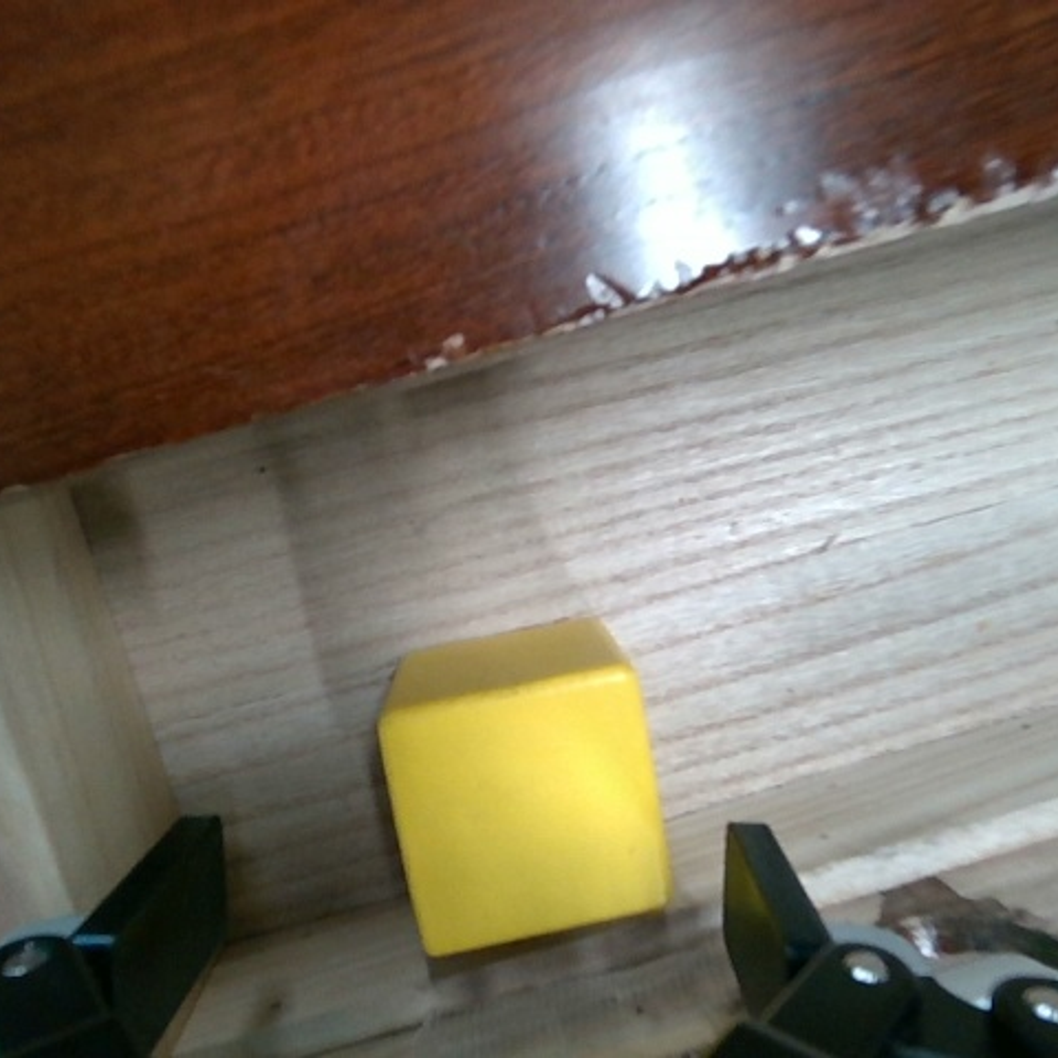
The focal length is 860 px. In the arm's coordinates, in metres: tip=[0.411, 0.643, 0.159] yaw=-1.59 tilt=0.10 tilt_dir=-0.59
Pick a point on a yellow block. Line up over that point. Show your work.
Yellow block: at (516, 739)
Spot straight below the gripper: (482, 840)
Gap right in the image ≈ 0.007 m
Gap up in the image ≈ 0.019 m
Image right, in the arm's axes = (cos(yaw), sin(yaw)) = (cos(-1.59), sin(-1.59)) = (-0.019, -1.000)
Image up, in the arm's axes = (-sin(yaw), cos(yaw)) = (1.000, -0.019)
Move = gap right · image right + gap up · image up = 0.007 · (-0.019, -1.000) + 0.019 · (1.000, -0.019) = (0.019, -0.007) m
Target = tip + move = (0.411, 0.643) + (0.019, -0.007) = (0.430, 0.636) m
Length of the move = √(0.019² + (-0.007)²) = 0.02025 m
Lined up before the move (within 0.02 m)? 0.02025 ≥ 0.02, so no
